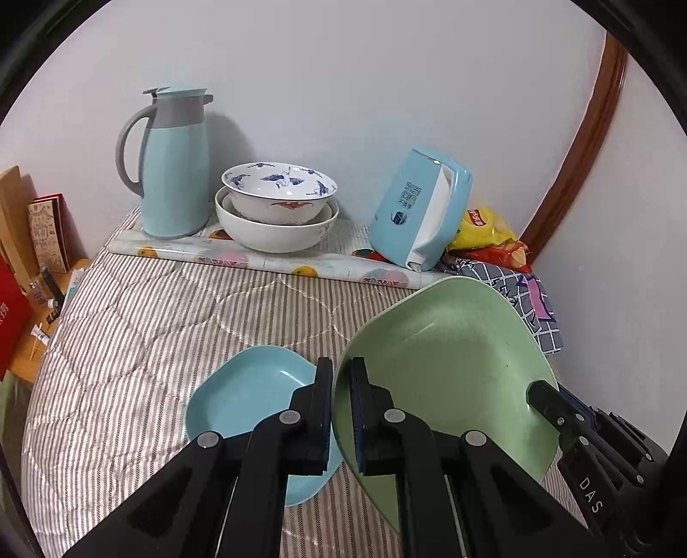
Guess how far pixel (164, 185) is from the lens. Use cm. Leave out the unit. 29.5
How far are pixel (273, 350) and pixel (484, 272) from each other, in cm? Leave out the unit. 37.7
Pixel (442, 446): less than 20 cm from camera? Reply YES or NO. YES
